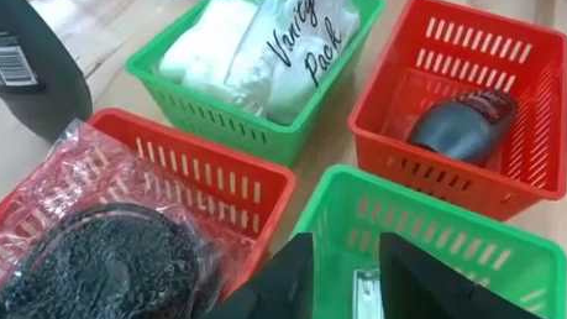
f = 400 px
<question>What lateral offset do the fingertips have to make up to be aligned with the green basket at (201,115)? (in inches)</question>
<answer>left: 3.1 inches</answer>
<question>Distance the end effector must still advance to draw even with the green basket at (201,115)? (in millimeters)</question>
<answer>approximately 141 millimeters</answer>
